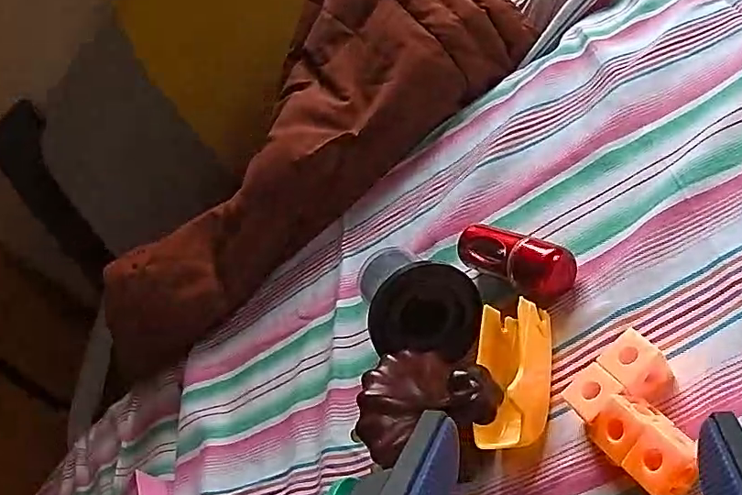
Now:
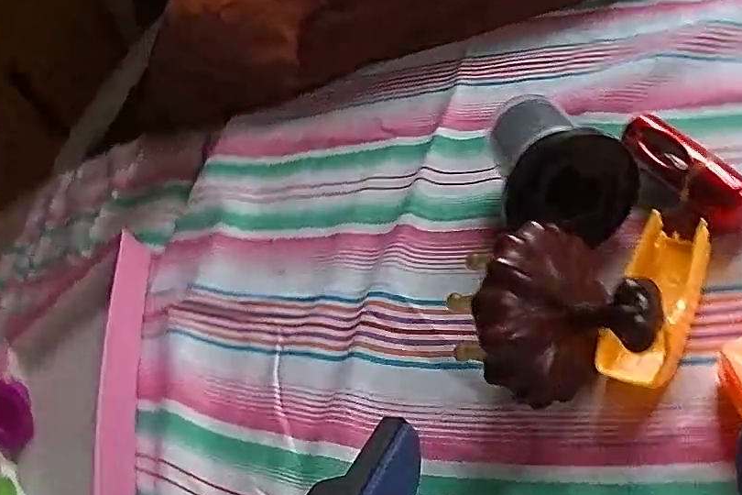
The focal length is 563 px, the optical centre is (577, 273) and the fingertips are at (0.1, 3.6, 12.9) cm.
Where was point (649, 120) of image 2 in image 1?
[473, 229]
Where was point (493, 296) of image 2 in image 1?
[371, 422]
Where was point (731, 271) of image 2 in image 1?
[571, 325]
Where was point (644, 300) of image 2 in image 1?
[473, 381]
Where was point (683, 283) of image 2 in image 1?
[522, 354]
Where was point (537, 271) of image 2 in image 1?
[400, 393]
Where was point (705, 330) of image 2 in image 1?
[563, 382]
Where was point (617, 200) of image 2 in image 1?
[466, 309]
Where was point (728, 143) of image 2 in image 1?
[550, 217]
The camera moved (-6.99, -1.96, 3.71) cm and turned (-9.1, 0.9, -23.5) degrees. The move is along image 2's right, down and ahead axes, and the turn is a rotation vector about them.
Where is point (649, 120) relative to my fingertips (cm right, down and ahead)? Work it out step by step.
Same point in image 1: (473, 229)
Lens distortion: small
With the camera's turn undone = (473, 229) rotated by (9.1, -0.9, 23.5) degrees = (506, 98)
Shift in x = 506 - 649 = -143 px
Pixels from centre = 506 - 577 = -71 px
Depth = (focal length * move right - pixels from centre * move ahead) / shift = (563 * (-6.99) - (-71) * 3.71) / (-143) = (-3935.37 - (-263.41)) / (-143) = -3671.96 / (-143) = 25.7 cm
Right of the camera ≈ 3.4 cm
Down from the camera ≈ -7.2 cm
From the fingertips = (right, down, depth) - fingertips = (3.4, -7.2, 25.7) - (0.1, 3.6, 12.9) = (3.3, -10.8, 12.8) cm
Would the fingertips close on that exact spot? no
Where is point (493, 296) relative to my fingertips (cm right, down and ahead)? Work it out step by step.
Same point in image 1: (371, 422)
Lens distortion: too large to triangulate
Depth by eye ≈ 17.5 cm
Right of the camera = (x - centre x) * depth / focal length = (493 - 577) * 17.5 / 563 = -2.6 cm
Down from the camera = (y - centre y) * depth / focal length = (296 - 273) * 17.5 / 563 = 0.7 cm
From the fingertips = (right, down, depth) - fingertips = (-2.6, 0.7, 17.5) - (0.1, 3.6, 12.9) = (-2.7, -2.9, 4.6) cm
Would the fingertips close on that exact spot? no
